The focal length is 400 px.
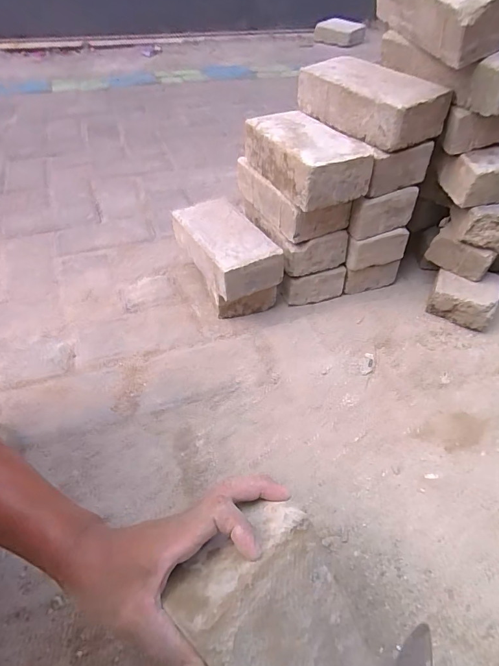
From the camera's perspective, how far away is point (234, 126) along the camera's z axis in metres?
1.206

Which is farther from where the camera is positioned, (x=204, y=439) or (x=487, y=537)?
(x=204, y=439)

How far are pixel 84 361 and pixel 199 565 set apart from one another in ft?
1.450

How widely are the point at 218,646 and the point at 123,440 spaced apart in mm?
360

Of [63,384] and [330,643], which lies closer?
[330,643]

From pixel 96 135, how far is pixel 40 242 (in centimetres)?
57.4

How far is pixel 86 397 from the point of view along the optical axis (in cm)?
57.7

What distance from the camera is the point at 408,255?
800 millimetres

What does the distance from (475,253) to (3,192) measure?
102.9cm

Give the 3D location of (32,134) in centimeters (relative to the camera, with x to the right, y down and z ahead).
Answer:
(-64.7, -58.3, 126.3)

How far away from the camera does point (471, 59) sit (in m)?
0.506

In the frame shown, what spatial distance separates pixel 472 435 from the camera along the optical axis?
0.538 m

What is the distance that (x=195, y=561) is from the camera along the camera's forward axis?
0.871ft

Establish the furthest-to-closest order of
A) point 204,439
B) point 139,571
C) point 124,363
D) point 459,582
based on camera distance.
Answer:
point 124,363 → point 204,439 → point 459,582 → point 139,571

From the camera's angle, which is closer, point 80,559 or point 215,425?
point 80,559

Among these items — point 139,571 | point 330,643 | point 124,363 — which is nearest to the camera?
point 139,571

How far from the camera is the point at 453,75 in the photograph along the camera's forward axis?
0.536m

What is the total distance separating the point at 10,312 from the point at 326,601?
0.679 m

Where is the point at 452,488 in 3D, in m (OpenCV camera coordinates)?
(0.255, 0.197, 0.482)

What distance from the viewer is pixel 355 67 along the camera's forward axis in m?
0.621

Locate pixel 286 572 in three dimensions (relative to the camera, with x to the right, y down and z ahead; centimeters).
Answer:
(2.5, 16.1, 25.2)

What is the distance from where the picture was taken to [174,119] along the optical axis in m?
1.325

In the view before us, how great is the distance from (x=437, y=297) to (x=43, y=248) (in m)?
0.760
